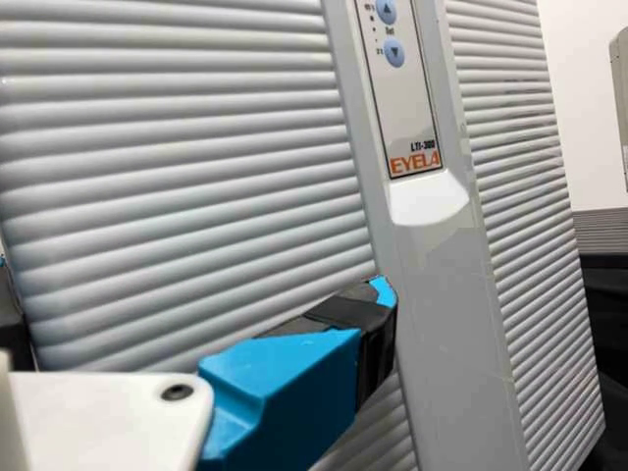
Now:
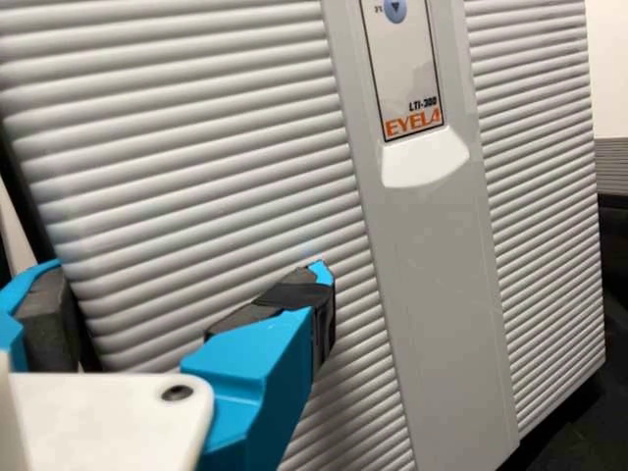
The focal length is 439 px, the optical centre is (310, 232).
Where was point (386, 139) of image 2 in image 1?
[391, 177]
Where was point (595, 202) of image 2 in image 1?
[577, 257]
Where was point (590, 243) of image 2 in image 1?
[577, 299]
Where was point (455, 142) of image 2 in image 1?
[455, 185]
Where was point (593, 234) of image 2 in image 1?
[579, 289]
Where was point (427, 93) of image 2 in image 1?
[426, 136]
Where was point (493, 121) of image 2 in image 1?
[486, 169]
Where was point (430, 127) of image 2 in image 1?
[430, 168]
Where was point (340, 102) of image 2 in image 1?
[349, 132]
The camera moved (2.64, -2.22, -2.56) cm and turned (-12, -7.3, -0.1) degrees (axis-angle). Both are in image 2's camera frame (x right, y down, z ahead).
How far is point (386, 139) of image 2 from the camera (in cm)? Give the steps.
Match in image 1: (391, 177)
Lens distortion: small
Without the rotation = (391, 177) rotated by (12, 7.3, 0.1) degrees = (457, 76)
Shift in x = 457 - 386 = 71 px
Pixels from centre = 457 - 310 = 147 px
Depth = (focal length * move right - pixels from centre * move ahead) / shift = (439 * 2.64 - 147 * (-2.56)) / 71 = (1158.96 - (-376.32)) / 71 = 1535.28 / 71 = 21.6 cm
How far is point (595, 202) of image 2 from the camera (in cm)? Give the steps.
Match in image 1: (577, 257)
Lens distortion: small
Without the rotation = (577, 257) rotated by (12, 7.3, 0.1) degrees = (664, 163)
Shift in x = 664 - 595 = 69 px
Pixels from centre = 664 - 310 = 354 px
Depth = (focal length * move right - pixels from centre * move ahead) / shift = (439 * 2.64 - 354 * (-2.56)) / 69 = (1158.96 - (-906.24)) / 69 = 2065.2 / 69 = 29.9 cm
